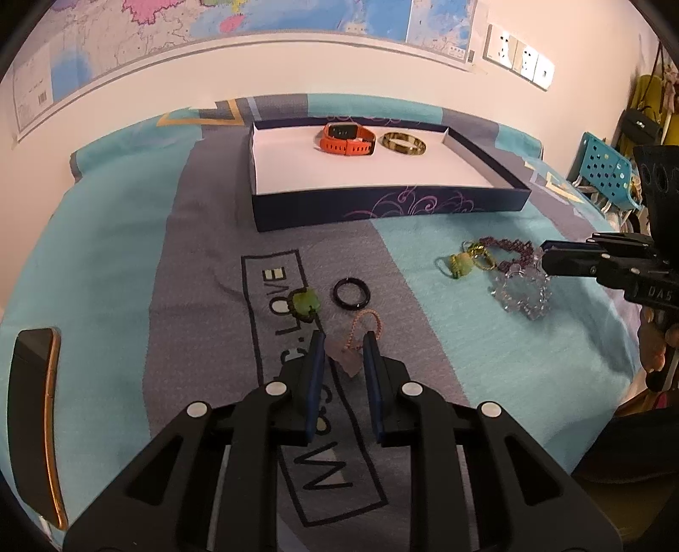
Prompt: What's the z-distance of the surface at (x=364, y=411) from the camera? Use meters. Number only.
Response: 0.113

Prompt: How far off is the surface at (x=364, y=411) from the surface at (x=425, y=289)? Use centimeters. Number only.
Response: 9.0

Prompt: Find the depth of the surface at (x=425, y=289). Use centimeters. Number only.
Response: 16.7

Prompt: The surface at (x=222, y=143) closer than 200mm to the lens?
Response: no

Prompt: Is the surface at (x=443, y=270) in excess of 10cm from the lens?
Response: yes

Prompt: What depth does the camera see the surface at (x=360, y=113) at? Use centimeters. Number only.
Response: 37.0

